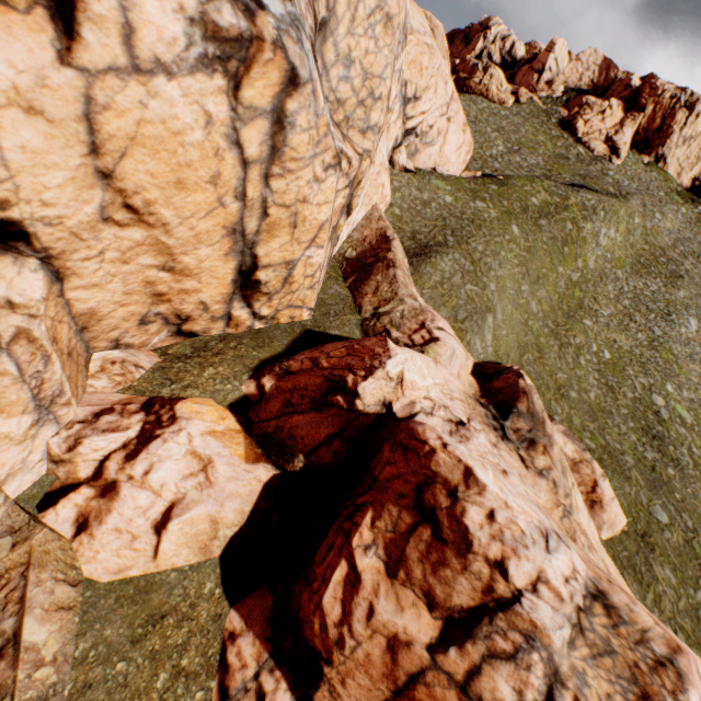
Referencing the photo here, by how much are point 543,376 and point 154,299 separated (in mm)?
26631

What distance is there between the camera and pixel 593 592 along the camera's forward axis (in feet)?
35.1

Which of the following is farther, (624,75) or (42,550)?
(624,75)

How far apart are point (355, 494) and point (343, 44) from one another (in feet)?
49.9

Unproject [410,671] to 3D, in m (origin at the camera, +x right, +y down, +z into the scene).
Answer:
(1.52, 8.16, 8.90)

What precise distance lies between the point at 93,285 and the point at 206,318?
485 cm

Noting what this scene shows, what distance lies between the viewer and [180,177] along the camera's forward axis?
982 cm

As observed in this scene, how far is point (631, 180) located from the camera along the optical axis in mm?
56938

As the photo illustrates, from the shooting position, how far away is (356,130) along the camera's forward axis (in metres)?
14.0

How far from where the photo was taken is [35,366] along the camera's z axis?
9.57m

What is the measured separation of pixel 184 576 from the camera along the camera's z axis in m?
10.7

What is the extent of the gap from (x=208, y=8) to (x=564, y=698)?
18.4 m

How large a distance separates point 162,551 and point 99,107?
1175 centimetres

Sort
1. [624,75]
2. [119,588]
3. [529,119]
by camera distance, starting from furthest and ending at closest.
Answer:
[624,75] → [529,119] → [119,588]

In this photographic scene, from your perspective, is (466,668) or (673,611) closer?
(466,668)

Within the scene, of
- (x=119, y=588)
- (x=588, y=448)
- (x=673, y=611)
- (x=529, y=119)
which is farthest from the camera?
(x=529, y=119)

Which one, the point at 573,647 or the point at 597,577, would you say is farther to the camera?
the point at 597,577

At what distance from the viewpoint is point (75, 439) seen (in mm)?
10695

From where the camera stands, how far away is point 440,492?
1053cm

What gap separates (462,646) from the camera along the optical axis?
357 inches

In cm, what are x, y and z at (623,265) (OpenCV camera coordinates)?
(3260, -1013, 4181)

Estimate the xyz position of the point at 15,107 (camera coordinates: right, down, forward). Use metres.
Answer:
(-6.67, -4.84, 6.99)

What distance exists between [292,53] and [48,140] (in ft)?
20.6
